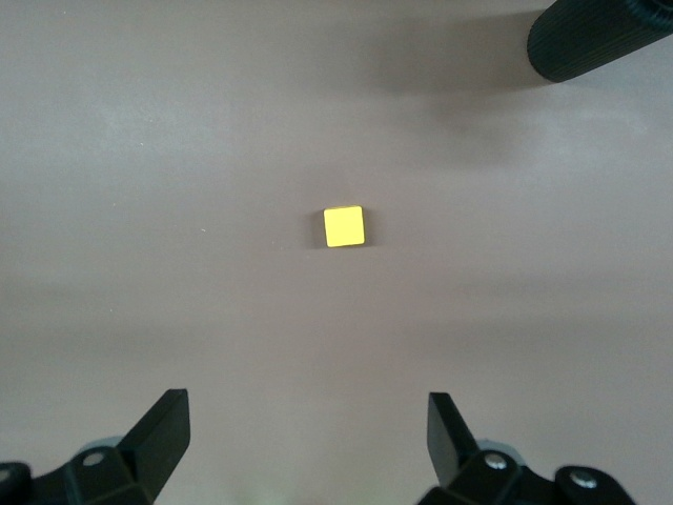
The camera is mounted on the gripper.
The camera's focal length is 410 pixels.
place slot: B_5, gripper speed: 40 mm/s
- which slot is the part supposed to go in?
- It should go in slot B_5.
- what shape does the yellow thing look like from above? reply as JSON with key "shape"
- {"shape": "square"}
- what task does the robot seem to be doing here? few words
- likely reaching to pick up a block
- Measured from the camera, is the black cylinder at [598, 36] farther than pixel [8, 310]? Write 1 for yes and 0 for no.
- 0
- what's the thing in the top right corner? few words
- a dark ribbed cylinder
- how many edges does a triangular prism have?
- A triangular prism has 9 edges.
